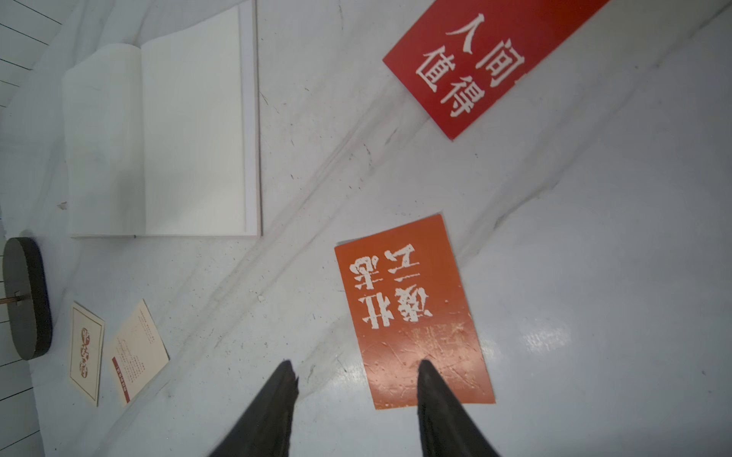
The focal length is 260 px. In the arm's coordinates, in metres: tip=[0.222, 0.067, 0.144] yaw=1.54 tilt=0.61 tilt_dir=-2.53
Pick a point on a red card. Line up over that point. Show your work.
Red card: pixel (474, 45)
Going straight down, the gripper lands at: (416, 296)
Offset right in the image ≈ 0.043 m
Offset up in the image ≈ 0.186 m
Image right, in the arm's axes = (cos(yaw), sin(yaw)) = (cos(1.54), sin(1.54)) = (0.031, 1.000)
Image up, in the arm's axes = (-sin(yaw), cos(yaw)) = (-1.000, 0.031)
Move = offset right × image right + offset up × image up = 0.043 × (0.031, 1.000) + 0.186 × (-1.000, 0.031) = (-0.185, 0.049) m
New position = tip + move = (0.222, 0.067) + (-0.185, 0.049) = (0.037, 0.116) m
Distance to move = √((-0.185)² + 0.049²) = 0.191 m
Already lined up (within 0.02 m)? 0.191 ≥ 0.02, so no
